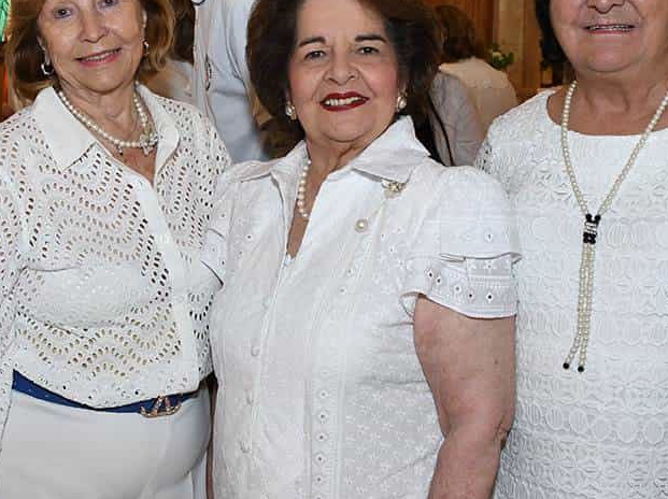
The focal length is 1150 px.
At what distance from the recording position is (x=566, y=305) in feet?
6.24

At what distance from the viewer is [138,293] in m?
2.02

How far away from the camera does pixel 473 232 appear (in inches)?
67.6

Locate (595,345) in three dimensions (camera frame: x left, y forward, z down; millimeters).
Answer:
(-418, 1885, 155)

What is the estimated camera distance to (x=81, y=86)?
2.15 metres

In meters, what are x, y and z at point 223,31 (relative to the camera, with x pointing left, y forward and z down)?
(0.31, 3.18, -0.61)

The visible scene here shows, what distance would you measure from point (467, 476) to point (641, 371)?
342mm

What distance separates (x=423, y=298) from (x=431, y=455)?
10.5 inches

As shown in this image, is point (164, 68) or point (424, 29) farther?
point (164, 68)

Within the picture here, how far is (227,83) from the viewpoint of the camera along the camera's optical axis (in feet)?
10.7

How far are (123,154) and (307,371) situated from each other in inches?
25.3

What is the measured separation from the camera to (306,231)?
1.88m

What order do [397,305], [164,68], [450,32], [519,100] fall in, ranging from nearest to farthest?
[397,305] → [164,68] → [450,32] → [519,100]

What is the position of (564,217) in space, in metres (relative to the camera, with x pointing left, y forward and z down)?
(-0.38, 1.93, -0.05)

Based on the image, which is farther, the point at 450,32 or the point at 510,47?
the point at 510,47

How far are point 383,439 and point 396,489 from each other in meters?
0.09

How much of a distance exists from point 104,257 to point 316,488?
557mm

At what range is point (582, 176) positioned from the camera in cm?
196

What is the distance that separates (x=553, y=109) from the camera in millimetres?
2113

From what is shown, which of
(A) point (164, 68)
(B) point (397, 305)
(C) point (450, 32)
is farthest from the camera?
(C) point (450, 32)

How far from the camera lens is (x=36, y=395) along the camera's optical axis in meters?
2.01

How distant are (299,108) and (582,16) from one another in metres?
0.50

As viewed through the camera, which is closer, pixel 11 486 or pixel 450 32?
pixel 11 486
